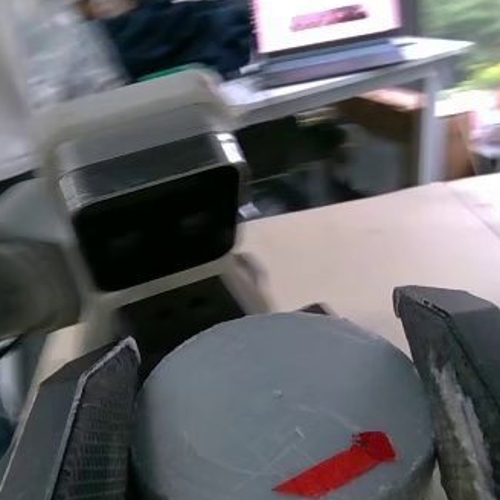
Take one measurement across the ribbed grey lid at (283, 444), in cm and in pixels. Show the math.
Real size ≈ 4.2 cm
Opposite edges: (134, 444), (432, 444)
Apparent size = 432 - 134 = 298 px
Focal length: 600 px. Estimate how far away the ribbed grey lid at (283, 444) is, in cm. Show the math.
Distance = focal length × real size / apparent size = 600 × 4.2 / 298 = 8.5 cm
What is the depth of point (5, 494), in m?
0.07
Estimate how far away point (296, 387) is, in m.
0.09
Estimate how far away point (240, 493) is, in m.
0.08
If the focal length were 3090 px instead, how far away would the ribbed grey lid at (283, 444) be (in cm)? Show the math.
Distance = focal length × real size / apparent size = 3090 × 4.2 / 298 = 43.6 cm
